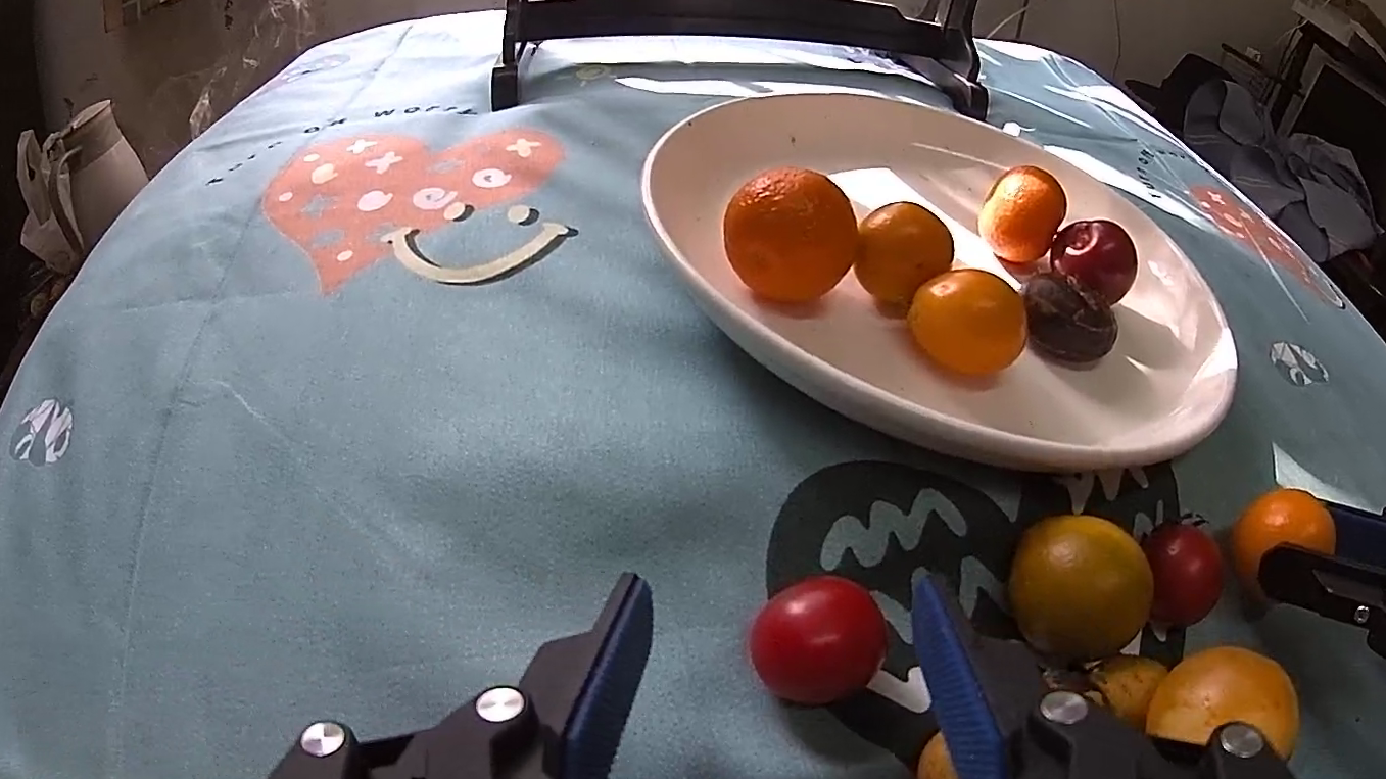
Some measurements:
The small red tomato has a width of 31 mm.
Between the dark wooden stand and the small red tomato, the more distant from the lens is the dark wooden stand.
The actual distance between the large yellow-orange fruit seen at <1226, 697> and the yellow-green fruit seen at <1079, 586> is close to 47 mm.
Comparing how far the large yellow-orange fruit seen at <1226, 697> and the orange are from the camera, the nearer is the large yellow-orange fruit.
